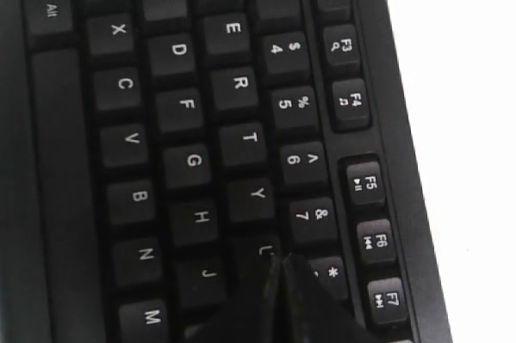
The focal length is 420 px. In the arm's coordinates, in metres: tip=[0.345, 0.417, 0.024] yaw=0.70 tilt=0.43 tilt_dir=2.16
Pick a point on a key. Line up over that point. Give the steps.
Key: pixel (131, 199)
Going straight down, the gripper lands at: (277, 300)
Gap right in the image ≈ -0.047 m
Gap up in the image ≈ 0.030 m
Image right, in the arm's axes = (cos(yaw), sin(yaw)) = (cos(0.70), sin(0.70)) = (0.765, 0.644)
Image up, in the arm's axes = (-sin(yaw), cos(yaw)) = (-0.644, 0.765)
Move = gap right × image right + gap up × image up = -0.047 × (0.765, 0.644) + 0.030 × (-0.644, 0.765) = (-0.055, -0.007) m
Target = tip + move = (0.345, 0.417) + (-0.055, -0.007) = (0.290, 0.410) m
Length of the move = √((-0.055)² + (-0.007)²) = 0.055 m
Lined up before the move (within 0.02 m)? 0.055 ≥ 0.02, so no
